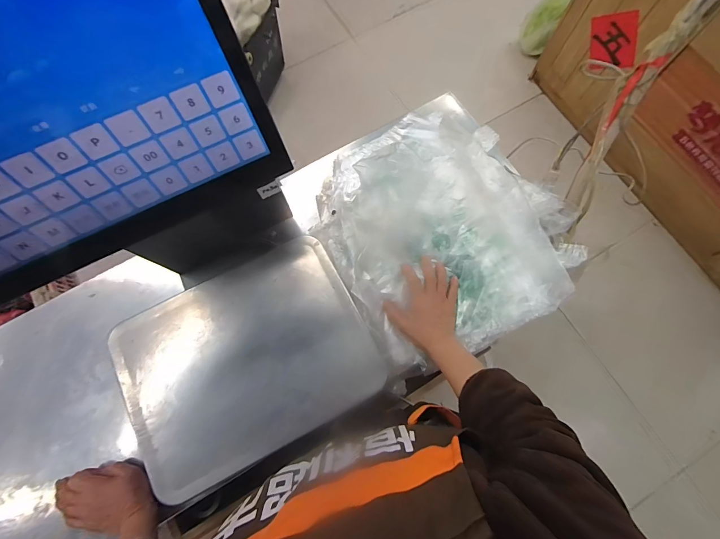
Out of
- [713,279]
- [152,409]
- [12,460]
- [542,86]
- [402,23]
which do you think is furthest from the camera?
[402,23]

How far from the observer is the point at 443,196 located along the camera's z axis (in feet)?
2.26

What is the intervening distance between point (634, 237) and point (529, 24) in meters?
1.20

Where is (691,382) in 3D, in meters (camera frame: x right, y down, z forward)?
(1.407, 0.480, 1.418)

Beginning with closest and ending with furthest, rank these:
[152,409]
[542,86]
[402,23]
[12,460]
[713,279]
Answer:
[152,409], [12,460], [713,279], [542,86], [402,23]

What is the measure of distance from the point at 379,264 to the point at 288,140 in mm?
1888

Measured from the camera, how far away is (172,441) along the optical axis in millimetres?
534

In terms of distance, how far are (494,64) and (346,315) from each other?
6.808ft

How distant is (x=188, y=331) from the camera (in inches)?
22.76

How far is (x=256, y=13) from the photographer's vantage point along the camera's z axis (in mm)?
1450

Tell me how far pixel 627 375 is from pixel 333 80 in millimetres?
2307

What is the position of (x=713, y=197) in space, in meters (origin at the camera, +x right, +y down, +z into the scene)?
(1.426, -0.290, 1.360)

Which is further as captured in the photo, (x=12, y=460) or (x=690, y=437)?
(x=690, y=437)

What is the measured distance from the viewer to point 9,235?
0.890 feet

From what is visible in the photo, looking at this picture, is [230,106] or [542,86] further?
[542,86]

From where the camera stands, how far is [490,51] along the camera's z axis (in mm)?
1988

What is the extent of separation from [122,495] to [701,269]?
2.13 metres

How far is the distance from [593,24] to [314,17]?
1.50 metres

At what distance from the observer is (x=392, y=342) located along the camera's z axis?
60.9 centimetres

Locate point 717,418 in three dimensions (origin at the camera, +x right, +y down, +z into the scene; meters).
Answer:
(1.471, 0.613, 1.373)

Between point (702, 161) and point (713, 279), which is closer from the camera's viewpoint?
point (702, 161)

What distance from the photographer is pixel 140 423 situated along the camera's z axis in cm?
53.0

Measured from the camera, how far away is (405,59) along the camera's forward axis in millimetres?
2085
